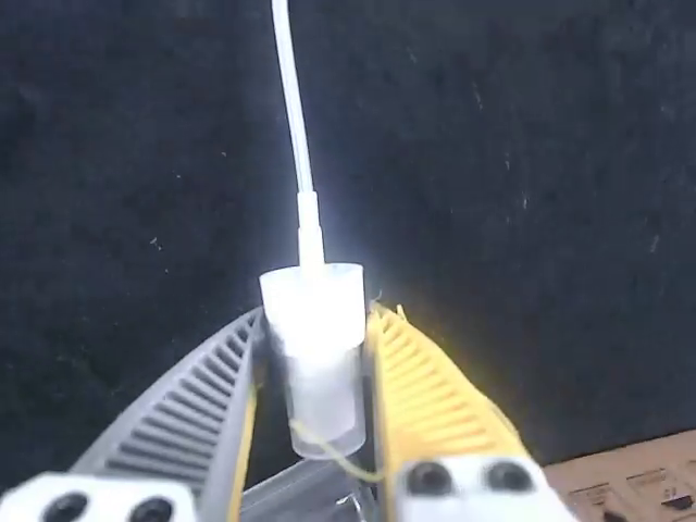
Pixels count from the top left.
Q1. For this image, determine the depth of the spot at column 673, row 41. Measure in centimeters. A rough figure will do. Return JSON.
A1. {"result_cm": 15}

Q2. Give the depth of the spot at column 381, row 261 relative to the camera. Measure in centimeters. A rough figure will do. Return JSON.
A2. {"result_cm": 16}

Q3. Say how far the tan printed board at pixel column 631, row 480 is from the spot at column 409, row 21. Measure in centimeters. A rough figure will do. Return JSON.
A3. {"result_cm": 19}

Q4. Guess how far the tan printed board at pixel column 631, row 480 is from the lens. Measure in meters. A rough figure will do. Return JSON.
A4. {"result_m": 0.20}

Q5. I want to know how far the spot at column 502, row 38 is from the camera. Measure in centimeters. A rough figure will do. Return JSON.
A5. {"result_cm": 14}

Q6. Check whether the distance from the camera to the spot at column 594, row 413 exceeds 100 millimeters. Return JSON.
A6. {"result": true}

